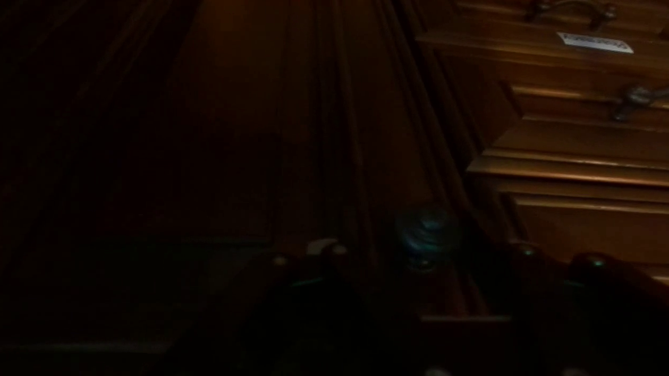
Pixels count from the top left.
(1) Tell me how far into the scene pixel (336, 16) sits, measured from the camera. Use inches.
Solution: around 13.6 inches
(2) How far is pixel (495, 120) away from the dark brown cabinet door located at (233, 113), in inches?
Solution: around 6.6 inches
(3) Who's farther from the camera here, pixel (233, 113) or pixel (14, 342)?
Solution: pixel (233, 113)
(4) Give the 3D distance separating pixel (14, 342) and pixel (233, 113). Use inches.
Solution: around 5.8 inches
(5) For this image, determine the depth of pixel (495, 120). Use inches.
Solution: around 10.2 inches
